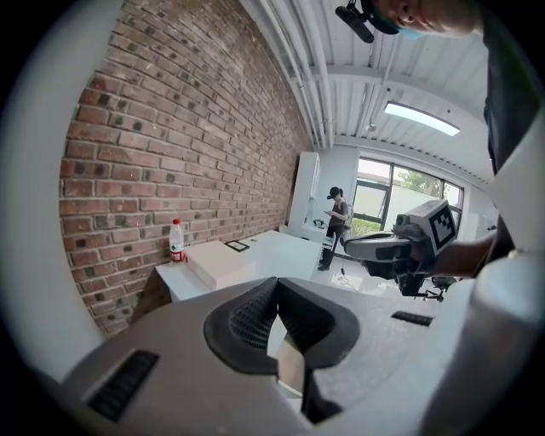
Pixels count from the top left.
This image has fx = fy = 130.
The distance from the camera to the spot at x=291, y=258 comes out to 0.92 m.
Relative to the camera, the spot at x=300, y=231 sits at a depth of 2.01 m.
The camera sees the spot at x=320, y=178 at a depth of 3.07 m.
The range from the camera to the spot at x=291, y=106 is 1.39 m.
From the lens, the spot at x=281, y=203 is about 1.80 m away.
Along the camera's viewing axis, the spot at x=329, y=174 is 3.00 m out.
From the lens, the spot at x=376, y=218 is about 2.85 m away.
